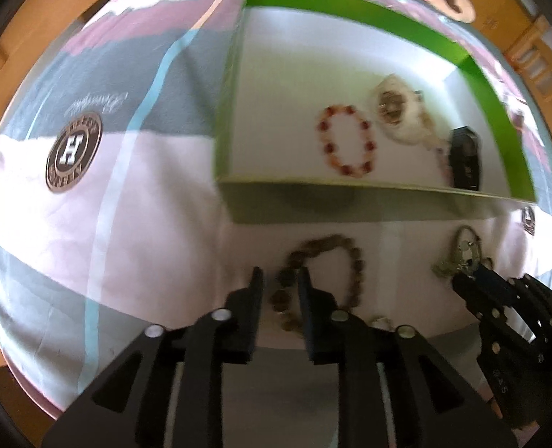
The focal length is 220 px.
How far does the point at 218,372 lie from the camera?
0.06 meters

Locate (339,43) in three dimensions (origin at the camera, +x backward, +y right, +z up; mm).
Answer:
(-173, 68, 194)

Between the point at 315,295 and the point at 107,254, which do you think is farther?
the point at 107,254

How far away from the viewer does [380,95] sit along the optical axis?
0.14m

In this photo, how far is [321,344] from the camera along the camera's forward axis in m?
0.07

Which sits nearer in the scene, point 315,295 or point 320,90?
point 315,295

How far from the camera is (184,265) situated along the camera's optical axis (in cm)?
12.6

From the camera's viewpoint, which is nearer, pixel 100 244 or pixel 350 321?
pixel 350 321

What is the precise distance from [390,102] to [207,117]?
142mm

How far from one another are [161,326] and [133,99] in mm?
184

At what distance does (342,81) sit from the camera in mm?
166

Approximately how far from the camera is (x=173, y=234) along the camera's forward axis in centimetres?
12.8

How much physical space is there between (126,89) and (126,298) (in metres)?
0.18

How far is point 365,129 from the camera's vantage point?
15.8 cm

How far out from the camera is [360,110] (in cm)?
16.1

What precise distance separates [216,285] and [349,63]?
0.760 feet

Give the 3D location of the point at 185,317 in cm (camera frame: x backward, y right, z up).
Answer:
(-12.0, -5.5, -5.7)
